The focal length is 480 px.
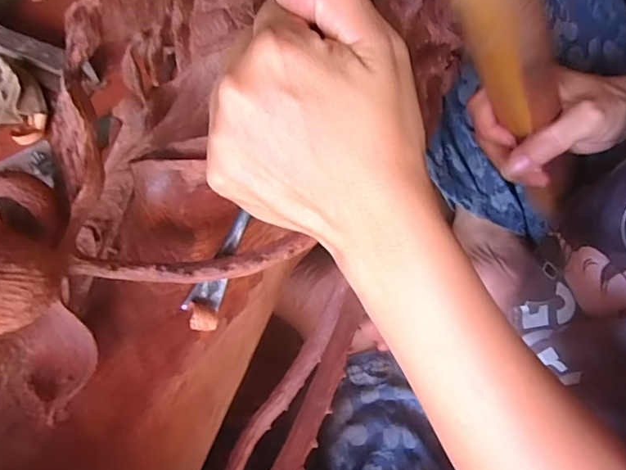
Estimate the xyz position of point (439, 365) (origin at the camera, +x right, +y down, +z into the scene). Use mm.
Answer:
(51, 53, 191)

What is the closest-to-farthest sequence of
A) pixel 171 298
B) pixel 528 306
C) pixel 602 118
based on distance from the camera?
pixel 171 298 → pixel 602 118 → pixel 528 306

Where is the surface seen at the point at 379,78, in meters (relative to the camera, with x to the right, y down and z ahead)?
(0.025, -0.057, 0.177)

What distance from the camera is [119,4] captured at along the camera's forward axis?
20.6cm

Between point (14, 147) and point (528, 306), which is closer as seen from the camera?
point (528, 306)

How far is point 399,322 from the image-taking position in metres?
0.195

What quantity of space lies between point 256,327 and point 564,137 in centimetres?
21.7

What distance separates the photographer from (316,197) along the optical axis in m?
0.189

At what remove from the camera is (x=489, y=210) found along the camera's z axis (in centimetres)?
49.3

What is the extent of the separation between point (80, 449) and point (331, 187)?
0.462 feet

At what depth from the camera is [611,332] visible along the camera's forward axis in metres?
0.269

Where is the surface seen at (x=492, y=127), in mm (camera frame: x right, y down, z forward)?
(121, -72, 322)

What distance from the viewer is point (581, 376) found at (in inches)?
12.04

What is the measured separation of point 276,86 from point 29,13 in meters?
0.662

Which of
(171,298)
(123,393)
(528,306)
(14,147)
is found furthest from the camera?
(14,147)

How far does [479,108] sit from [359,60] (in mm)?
174

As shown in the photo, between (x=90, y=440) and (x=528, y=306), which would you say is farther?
(x=528, y=306)

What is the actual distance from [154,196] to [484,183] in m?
0.370

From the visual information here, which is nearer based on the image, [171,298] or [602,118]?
[171,298]

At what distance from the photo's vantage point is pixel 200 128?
26.6 cm

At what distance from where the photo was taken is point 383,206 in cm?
18.5

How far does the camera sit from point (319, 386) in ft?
0.761

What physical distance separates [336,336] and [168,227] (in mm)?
100
